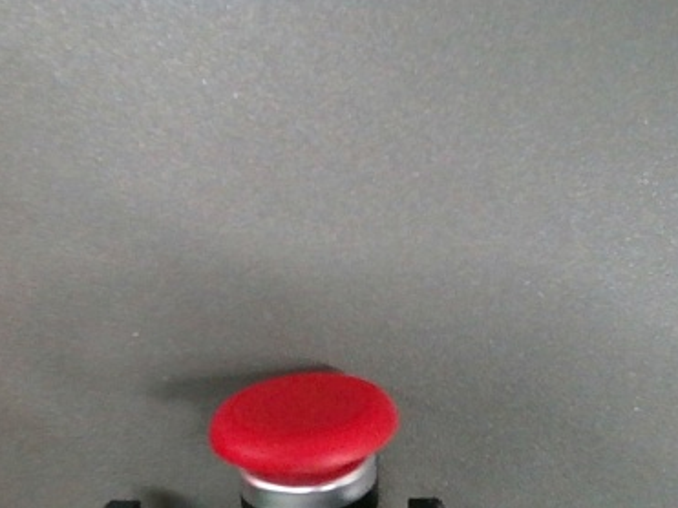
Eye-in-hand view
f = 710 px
breadth of the red-capped button at (296, 430):
1.4 inches
range to the red-capped button at (296, 430):
5.4 inches
